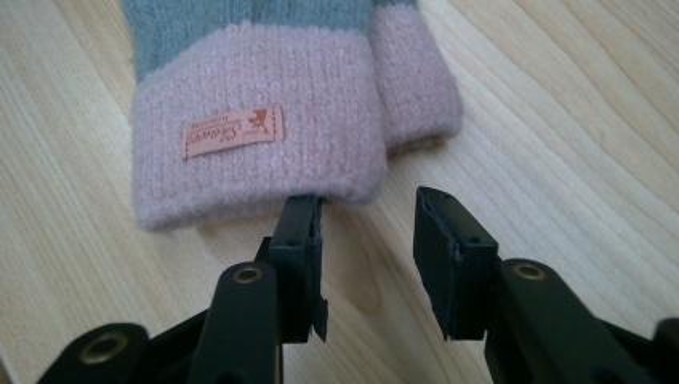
- How far away does the small pink label sit from the point where this was shot? Answer in a sentence.
- In camera coordinates, the small pink label has a depth of 4.1 in.
- I'm curious how long the small pink label is. Answer in a sentence.
- The maximum extent of the small pink label is roughly 1.3 in.
